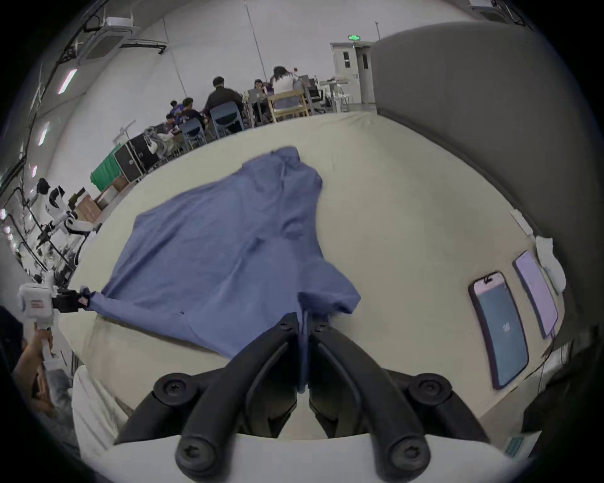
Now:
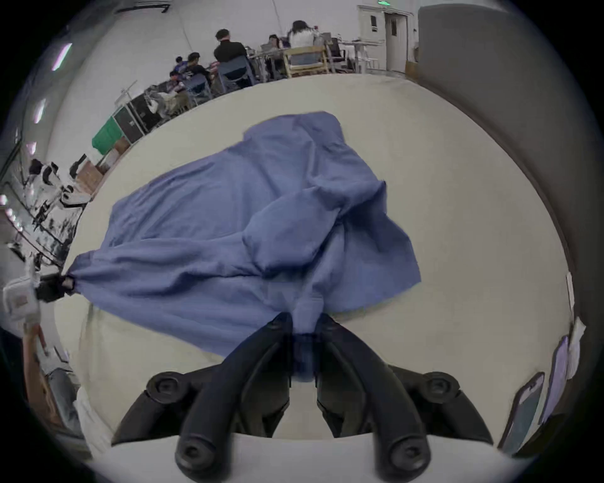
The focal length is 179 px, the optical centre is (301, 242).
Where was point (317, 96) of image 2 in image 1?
[291, 136]
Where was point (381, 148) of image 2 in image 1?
[327, 162]
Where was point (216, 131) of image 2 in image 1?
[219, 165]
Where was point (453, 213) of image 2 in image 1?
[371, 186]
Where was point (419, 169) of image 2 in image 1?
[351, 169]
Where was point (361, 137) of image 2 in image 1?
[316, 158]
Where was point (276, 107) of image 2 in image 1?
[262, 146]
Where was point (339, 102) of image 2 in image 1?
[306, 138]
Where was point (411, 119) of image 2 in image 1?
[355, 141]
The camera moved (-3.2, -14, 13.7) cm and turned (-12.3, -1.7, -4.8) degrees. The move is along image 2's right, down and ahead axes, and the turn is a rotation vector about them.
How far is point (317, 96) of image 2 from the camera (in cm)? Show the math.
Match in image 1: (291, 136)
Lens distortion: too large to triangulate
Estimated depth ≈ 45.1 cm
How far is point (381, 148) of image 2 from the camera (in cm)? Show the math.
Match in image 1: (327, 162)
Lens distortion: too large to triangulate
Estimated depth ≈ 26.2 cm
